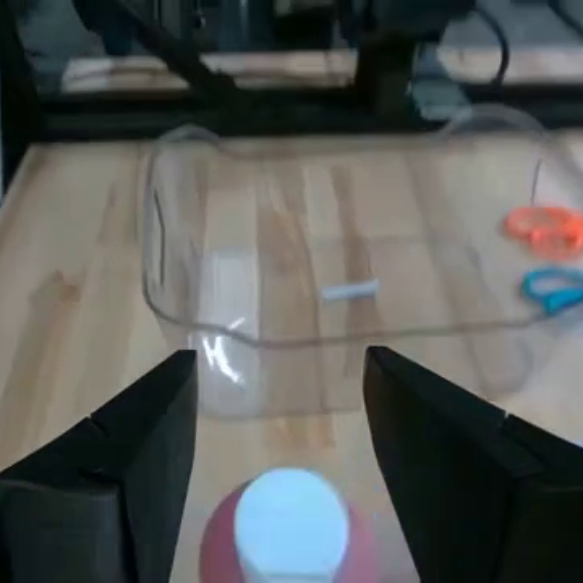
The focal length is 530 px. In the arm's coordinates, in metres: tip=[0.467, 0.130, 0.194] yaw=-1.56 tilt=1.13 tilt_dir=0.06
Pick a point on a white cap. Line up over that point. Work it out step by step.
White cap: pixel (289, 512)
Where the gripper would land: (296, 463)
Error right in the image ~ -0.002 m
Error up in the image ~ -0.013 m
Image right, in the arm's axes = (cos(yaw), sin(yaw)) = (cos(-1.56), sin(-1.56)) = (0.011, -1.000)
Image up, in the arm's axes = (-sin(yaw), cos(yaw)) = (1.000, 0.011)
Move = error right * image right + error up * image up = -0.002 * (0.011, -1.000) + (-0.013) * (1.000, 0.011) = (-0.013, 0.002) m
Goal = tip + move = (0.467, 0.130) + (-0.013, 0.002) = (0.454, 0.132) m
Distance to move = sqrt((-0.013)**2 + 0.002**2) = 0.013 m
Lined up before the move (within 0.02 m)? 0.013 < 0.02, so yes
